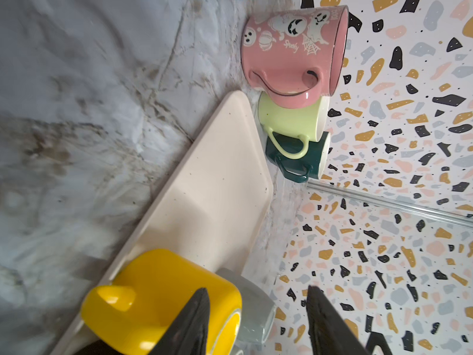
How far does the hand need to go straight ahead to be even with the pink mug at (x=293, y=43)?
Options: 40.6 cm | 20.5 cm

20.5 cm

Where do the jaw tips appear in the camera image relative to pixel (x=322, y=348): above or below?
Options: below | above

above

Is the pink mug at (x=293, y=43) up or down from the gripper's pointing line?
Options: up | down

up

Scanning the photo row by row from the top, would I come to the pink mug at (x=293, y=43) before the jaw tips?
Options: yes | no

yes

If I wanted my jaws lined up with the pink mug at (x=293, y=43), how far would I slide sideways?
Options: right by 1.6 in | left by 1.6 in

right by 1.6 in

